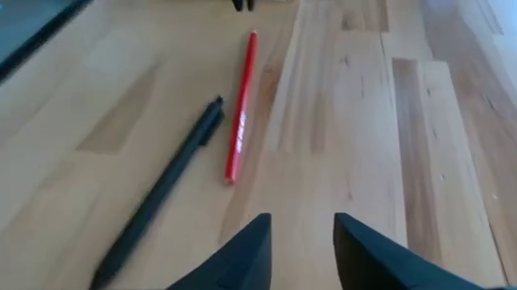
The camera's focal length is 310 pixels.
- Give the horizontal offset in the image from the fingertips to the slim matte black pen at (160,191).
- left: 77 millimetres
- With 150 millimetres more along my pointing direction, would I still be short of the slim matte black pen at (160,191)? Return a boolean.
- false
